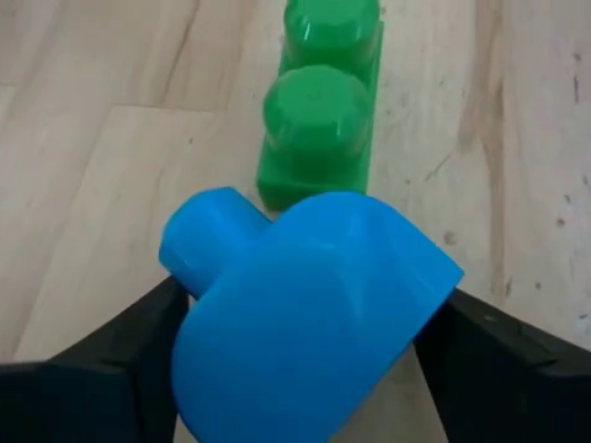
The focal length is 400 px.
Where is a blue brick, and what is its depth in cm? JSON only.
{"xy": [303, 313], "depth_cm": 6.6}
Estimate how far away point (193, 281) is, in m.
0.083
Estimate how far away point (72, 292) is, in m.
0.116
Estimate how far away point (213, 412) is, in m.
0.069
